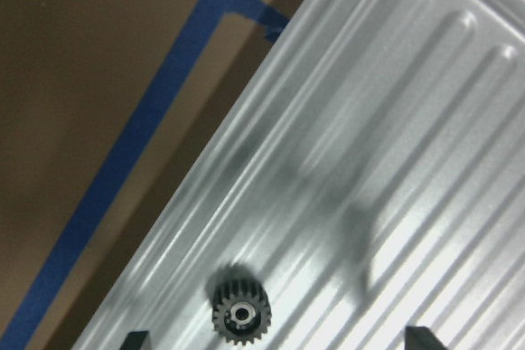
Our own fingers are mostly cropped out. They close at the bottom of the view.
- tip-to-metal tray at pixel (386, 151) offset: right by 4.0 cm, up by 7.2 cm, forward by 0.2 cm
